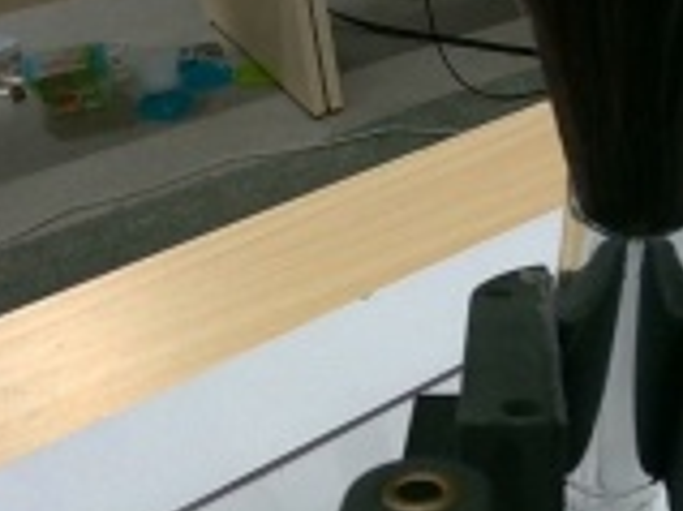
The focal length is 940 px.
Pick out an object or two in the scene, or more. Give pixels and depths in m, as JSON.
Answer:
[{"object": "makeup brush", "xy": [633, 199], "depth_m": 0.083}]

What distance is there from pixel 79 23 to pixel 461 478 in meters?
2.29

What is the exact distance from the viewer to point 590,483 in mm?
99

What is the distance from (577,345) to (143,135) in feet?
6.11

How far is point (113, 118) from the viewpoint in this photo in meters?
1.97

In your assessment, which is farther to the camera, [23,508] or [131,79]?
[131,79]

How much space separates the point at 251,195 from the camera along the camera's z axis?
1.70 metres

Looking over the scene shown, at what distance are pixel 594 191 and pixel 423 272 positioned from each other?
24.8 centimetres

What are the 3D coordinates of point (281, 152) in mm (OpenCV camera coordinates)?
(-103, -190, 1794)

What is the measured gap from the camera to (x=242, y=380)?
0.986 feet

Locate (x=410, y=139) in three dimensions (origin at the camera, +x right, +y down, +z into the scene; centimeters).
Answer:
(13.2, -21.6, 175.6)

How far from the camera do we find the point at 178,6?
2252 millimetres

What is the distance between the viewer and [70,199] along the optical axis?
1.75 metres

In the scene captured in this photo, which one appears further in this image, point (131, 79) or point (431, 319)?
point (131, 79)

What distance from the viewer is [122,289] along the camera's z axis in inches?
15.10

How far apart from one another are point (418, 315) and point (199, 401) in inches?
2.93

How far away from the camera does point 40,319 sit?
0.37 m

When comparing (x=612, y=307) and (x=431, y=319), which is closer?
(x=612, y=307)
